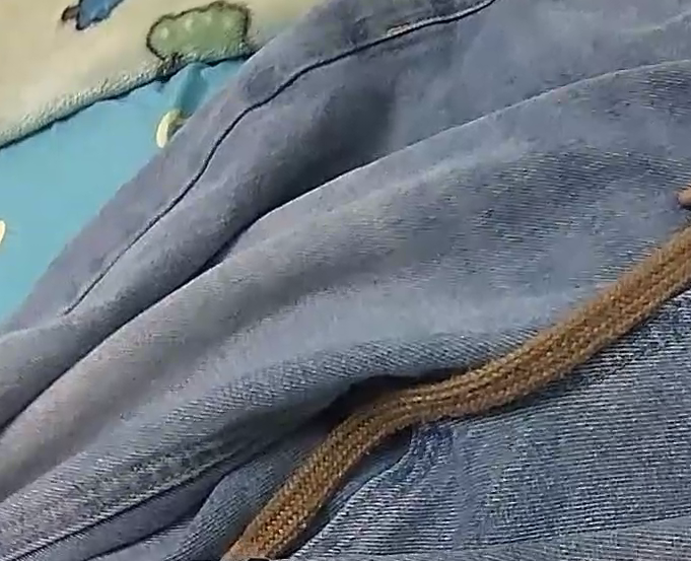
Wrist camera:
I need to know: is pixel <468, 356> nearer the camera than pixel <555, 17> is? Return JSON. Answer: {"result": true}
How far into the scene is pixel <588, 267>, counting from the camera? Answer in mm. A rough figure will do. Return JSON. Answer: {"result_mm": 174}
For this image, is the camera closer to pixel <80, 63> or not, when compared with pixel <328, 384>? Return JSON. Answer: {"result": false}
